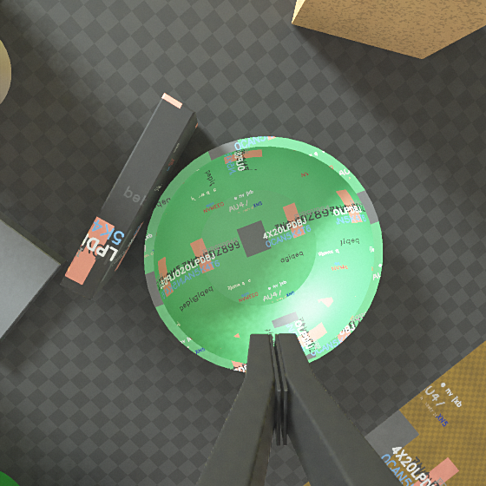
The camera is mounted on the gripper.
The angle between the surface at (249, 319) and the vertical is 50 deg.
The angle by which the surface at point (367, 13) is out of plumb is 0 deg.
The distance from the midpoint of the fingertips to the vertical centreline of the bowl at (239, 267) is 19 mm.
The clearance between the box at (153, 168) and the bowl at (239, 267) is 4 mm.
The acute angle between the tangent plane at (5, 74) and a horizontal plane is 90 deg.
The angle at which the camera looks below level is 80 deg.
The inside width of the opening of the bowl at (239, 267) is 110 mm.
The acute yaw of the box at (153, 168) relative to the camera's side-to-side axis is 60 deg.
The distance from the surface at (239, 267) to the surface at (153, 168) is 83 mm.
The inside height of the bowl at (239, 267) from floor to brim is 32 mm.
